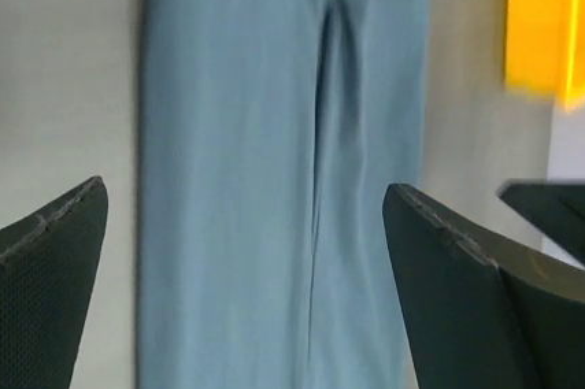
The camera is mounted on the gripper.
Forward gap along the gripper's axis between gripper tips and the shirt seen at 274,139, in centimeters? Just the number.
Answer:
10.4
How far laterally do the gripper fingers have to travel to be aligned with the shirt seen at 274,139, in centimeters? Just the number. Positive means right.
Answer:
1.1
